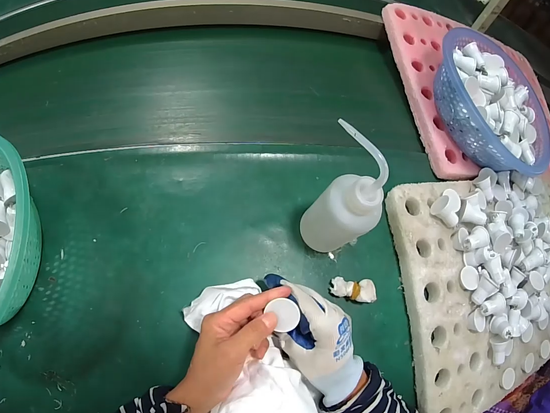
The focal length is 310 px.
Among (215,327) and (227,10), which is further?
(227,10)

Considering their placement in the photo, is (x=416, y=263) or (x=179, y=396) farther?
(x=416, y=263)

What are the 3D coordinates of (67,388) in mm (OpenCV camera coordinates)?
(-247, 217, 256)

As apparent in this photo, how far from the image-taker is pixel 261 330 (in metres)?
0.262

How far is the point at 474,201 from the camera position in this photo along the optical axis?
389 mm

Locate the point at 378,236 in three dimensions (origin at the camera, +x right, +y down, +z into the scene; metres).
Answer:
(0.142, 0.039, 0.402)

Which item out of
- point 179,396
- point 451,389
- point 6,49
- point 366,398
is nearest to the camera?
point 179,396

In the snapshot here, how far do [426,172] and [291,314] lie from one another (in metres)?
0.330

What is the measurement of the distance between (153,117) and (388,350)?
1.506 feet

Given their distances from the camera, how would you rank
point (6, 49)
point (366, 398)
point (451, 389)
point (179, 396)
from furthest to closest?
point (6, 49), point (451, 389), point (366, 398), point (179, 396)

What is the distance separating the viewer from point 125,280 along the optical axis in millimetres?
320

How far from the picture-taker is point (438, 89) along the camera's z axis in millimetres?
436

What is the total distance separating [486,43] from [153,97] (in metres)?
0.623

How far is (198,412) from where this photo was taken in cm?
23.7

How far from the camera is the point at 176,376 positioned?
29.1 cm

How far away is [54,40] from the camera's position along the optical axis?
41.1 centimetres

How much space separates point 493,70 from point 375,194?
390 mm

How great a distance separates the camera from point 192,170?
0.385 meters

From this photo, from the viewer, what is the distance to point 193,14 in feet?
1.508

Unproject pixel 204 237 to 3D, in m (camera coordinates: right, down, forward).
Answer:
(-0.084, 0.036, 0.359)

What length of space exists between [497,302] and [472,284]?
0.169 feet

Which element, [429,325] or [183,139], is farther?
[183,139]

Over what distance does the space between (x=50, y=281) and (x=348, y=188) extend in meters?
0.364
